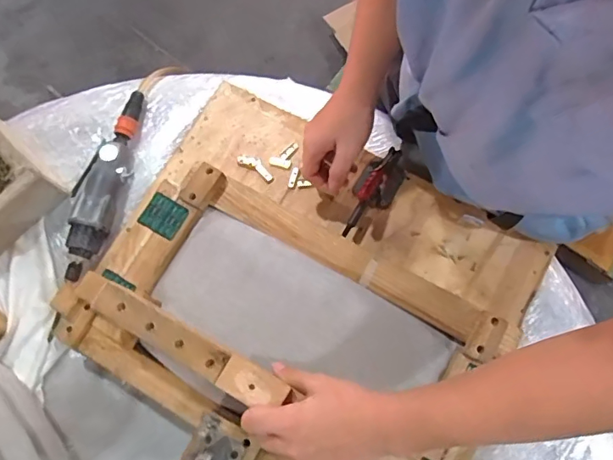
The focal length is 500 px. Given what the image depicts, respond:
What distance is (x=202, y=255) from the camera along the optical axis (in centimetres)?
63.7

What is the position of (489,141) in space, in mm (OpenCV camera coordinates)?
(157, -76, 413)

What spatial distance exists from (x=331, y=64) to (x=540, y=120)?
57.69 inches

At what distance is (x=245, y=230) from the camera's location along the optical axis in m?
0.645

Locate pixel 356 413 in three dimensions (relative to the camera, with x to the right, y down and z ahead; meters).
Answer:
(0.047, 0.170, 0.457)

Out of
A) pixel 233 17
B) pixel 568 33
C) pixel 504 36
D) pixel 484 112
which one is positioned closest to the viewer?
pixel 568 33

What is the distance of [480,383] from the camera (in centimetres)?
41.6

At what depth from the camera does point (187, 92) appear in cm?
78.6

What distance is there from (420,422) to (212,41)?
1831 mm

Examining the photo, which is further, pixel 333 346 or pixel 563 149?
pixel 333 346

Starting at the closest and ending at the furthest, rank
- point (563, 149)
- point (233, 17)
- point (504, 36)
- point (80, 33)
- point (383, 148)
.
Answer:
1. point (504, 36)
2. point (563, 149)
3. point (383, 148)
4. point (80, 33)
5. point (233, 17)

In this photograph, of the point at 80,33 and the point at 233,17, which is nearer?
the point at 80,33

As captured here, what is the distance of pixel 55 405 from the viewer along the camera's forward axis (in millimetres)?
676

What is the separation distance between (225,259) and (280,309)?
0.095 meters

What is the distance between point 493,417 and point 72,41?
5.855 ft

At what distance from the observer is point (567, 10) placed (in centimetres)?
24.0

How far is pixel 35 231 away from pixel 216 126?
0.969ft

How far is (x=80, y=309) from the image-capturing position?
0.630 m

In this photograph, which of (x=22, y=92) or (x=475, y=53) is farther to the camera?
(x=22, y=92)

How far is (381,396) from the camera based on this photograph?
0.461m

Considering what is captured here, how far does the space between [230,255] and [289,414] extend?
0.226 meters

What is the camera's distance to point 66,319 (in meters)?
0.632

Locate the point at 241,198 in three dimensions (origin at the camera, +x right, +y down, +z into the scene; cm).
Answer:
(-8.6, -4.2, 67.1)
